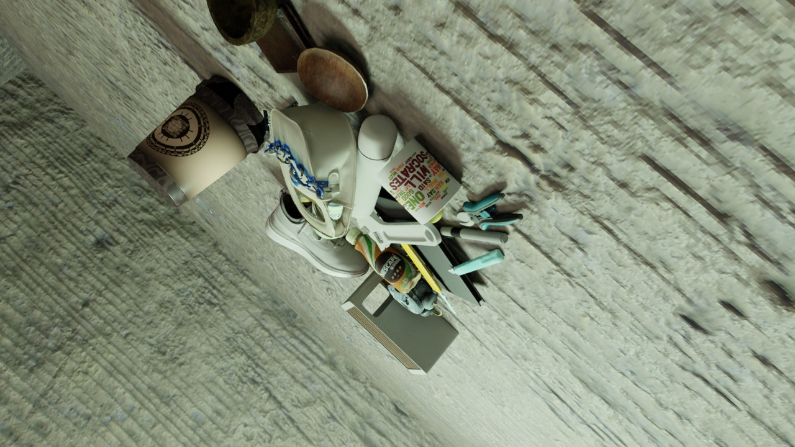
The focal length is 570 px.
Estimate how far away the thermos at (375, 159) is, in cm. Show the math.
Edge pixels: (384, 115), (352, 217)
Actual size parallel to the image plane ≈ 15.7 cm
Size in the image = sqrt((384 - 352)^2 + (217 - 115)^2) = 107 px
Distance from the camera = focal length * actual size / size in the image = 570 * 15.7 / 107 = 83.6 cm
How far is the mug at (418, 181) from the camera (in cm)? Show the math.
Edge pixels: (391, 157), (443, 208)
Actual size parallel to the image plane ≈ 9.8 cm
Size in the image = sqrt((443 - 391)^2 + (208 - 157)^2) = 73 px
Distance from the camera = focal length * actual size / size in the image = 570 * 9.8 / 73 = 76.5 cm
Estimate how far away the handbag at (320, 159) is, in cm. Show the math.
Edge pixels: (307, 104), (328, 238)
Actual size parallel to the image plane ≈ 20.3 cm
Size in the image = sqrt((328 - 307)^2 + (238 - 104)^2) = 136 px
Distance from the camera = focal length * actual size / size in the image = 570 * 20.3 / 136 = 85.1 cm
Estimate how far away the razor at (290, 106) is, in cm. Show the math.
Edge pixels: (265, 130), (296, 101)
Actual size parallel to the image plane ≈ 7.4 cm
Size in the image = sqrt((296 - 265)^2 + (130 - 101)^2) = 42 px
Distance from the camera = focal length * actual size / size in the image = 570 * 7.4 / 42 = 100.4 cm
